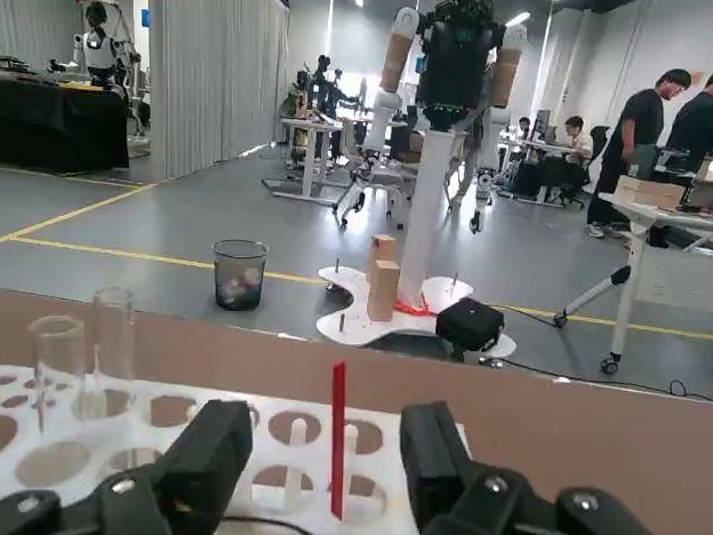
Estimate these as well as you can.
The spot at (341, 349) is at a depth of 44 cm.
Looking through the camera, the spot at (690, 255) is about 193 cm away.
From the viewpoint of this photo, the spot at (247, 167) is 581 cm away.
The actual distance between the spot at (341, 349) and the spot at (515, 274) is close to 296 cm.
